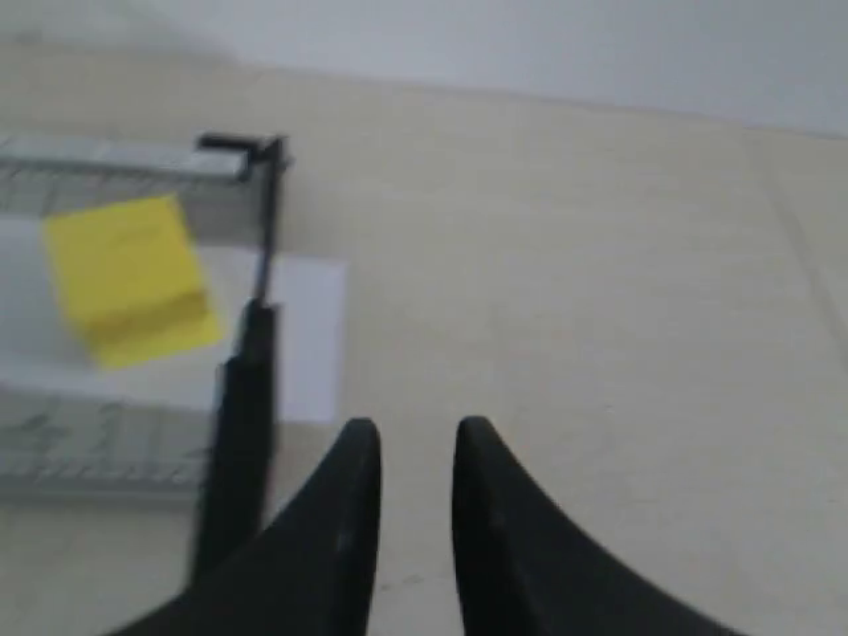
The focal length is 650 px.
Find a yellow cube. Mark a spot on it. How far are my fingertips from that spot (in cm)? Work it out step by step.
Where the fingertips would meet: pixel (418, 463), depth ≈ 12.0 cm
Yellow cube: pixel (130, 290), depth ≈ 30.1 cm
Ahead = object depth - fingertip depth = 30.1 - 12.0 = 18.1 cm
Right of the fingertips ≈ -13.3 cm
Down from the fingertips ≈ -3.2 cm
Straight-line distance = sqrt(ahead^2 + right^2 + down^2) = sqrt(18.1^2 + (-13.3)^2 + (-3.2)^2) = 22.7 cm
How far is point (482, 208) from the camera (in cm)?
48.3
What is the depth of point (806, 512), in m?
0.389
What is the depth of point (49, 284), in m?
0.363
